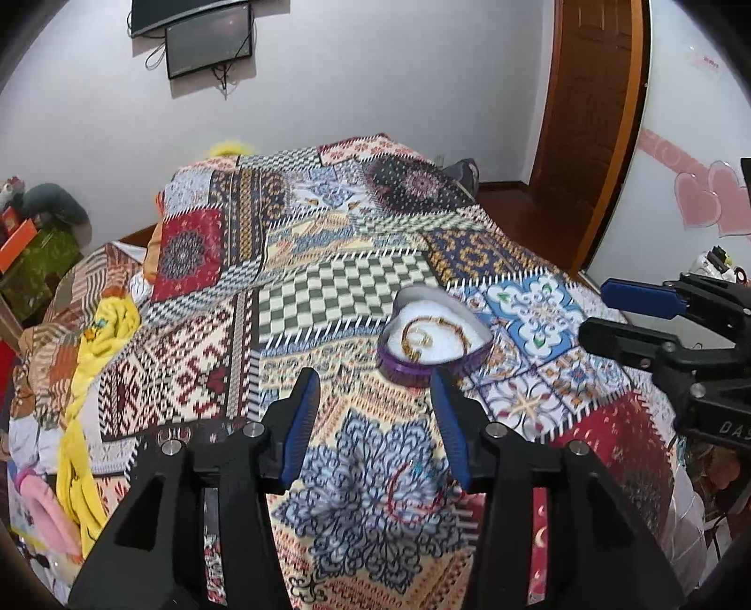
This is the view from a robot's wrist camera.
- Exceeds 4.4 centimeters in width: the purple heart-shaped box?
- yes
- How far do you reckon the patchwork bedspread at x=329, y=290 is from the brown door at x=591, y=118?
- Somewhere around 199.7 centimeters.
